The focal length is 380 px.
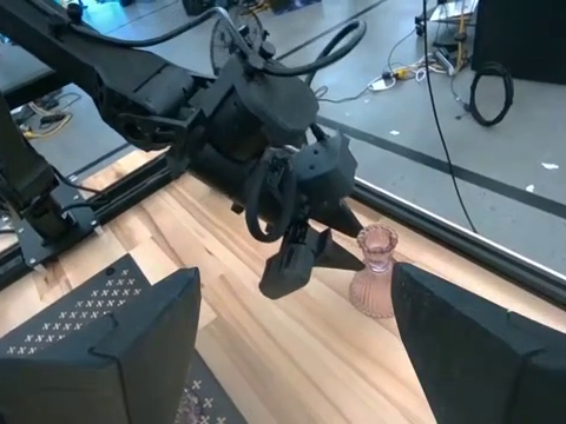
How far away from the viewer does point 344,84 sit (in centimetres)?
269.2

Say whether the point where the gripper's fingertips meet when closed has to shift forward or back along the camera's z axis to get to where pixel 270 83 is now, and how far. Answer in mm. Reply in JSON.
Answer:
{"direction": "forward", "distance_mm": 174}

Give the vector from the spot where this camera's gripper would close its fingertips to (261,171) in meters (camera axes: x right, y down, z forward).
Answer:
(-0.024, -0.055, 0.225)

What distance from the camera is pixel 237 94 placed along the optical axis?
10.87 inches

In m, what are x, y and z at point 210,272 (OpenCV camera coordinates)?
(-0.100, 0.083, 0.517)

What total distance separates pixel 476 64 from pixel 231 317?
253.5 cm

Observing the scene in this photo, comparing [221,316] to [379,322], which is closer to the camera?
[379,322]

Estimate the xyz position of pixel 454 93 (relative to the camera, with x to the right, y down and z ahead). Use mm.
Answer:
(1017, -705, 2317)

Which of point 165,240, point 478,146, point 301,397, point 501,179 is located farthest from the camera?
point 478,146

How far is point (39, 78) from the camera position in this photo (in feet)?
3.090

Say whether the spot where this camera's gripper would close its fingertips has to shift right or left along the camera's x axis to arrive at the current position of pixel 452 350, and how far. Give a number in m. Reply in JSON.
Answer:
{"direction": "right", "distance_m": 0.030}

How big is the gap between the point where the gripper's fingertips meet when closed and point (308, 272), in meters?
0.213

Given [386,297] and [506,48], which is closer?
[386,297]

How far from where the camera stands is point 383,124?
2.233 m

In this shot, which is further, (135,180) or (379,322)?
(135,180)

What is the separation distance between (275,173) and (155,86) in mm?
126

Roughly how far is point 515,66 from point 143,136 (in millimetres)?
2581

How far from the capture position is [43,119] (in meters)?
3.382

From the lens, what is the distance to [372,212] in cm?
53.9

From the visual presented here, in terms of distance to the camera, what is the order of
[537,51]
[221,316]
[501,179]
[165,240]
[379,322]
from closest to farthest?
1. [379,322]
2. [221,316]
3. [165,240]
4. [501,179]
5. [537,51]

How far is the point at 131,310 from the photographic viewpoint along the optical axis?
2.92 inches

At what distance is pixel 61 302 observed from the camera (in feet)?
1.128

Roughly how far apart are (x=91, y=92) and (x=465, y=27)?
2.928m

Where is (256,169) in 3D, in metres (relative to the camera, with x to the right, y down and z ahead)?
(-0.024, -0.038, 0.334)

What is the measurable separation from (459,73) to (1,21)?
2653 millimetres

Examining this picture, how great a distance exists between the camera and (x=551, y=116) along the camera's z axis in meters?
1.978

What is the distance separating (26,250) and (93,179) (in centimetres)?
21.2
